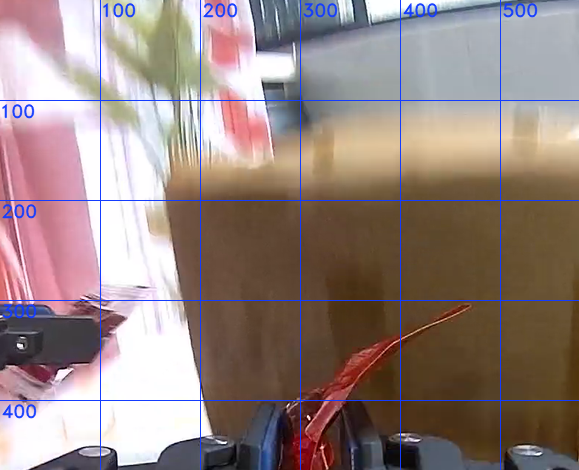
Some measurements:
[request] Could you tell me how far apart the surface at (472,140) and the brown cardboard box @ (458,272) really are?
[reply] 5.4 centimetres
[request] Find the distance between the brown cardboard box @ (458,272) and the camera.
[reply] 21.9 centimetres
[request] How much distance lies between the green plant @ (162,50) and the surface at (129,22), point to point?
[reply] 6.9 centimetres
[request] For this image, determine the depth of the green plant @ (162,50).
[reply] 76.3 centimetres
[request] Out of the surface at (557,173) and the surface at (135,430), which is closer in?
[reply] the surface at (557,173)
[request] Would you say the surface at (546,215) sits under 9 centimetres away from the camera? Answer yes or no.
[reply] no
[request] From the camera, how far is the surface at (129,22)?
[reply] 71.3 centimetres
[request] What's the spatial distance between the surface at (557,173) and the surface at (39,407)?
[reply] 55.3 centimetres
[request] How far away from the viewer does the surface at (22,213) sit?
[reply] 58.9 centimetres
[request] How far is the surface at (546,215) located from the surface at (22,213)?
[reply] 56.8 centimetres
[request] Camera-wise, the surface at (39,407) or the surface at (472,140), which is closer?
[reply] the surface at (472,140)
